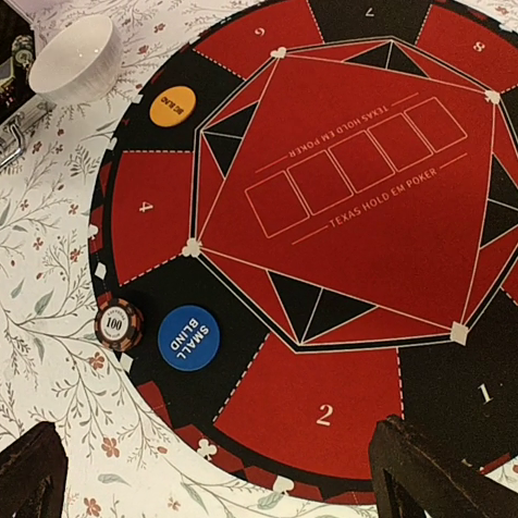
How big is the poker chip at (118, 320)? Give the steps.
Actual size ≈ 4.0 cm
Edge pixels: (118, 298), (118, 350)
Size in pixels = 350 - 298 = 52 px
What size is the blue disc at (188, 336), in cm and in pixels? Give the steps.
Actual size ≈ 4.8 cm
Edge pixels: (188, 306), (188, 371)
Size in pixels = 371 - 306 = 65 px
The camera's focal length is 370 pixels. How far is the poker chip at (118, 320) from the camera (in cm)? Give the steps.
Distance from the camera = focal length · actual size / size in pixels = 370 · 4.0 / 52 = 28.5 cm
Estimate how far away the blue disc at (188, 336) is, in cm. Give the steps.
Distance from the camera = focal length · actual size / size in pixels = 370 · 4.8 / 65 = 27.3 cm
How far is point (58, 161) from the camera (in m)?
0.386
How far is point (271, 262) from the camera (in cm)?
26.4
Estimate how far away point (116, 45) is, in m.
0.338
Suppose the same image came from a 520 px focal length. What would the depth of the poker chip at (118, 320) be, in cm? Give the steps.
Distance from the camera = focal length · actual size / size in pixels = 520 · 4.0 / 52 = 40.0 cm
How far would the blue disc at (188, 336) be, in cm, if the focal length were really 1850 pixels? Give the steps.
Distance from the camera = focal length · actual size / size in pixels = 1850 · 4.8 / 65 = 136.6 cm
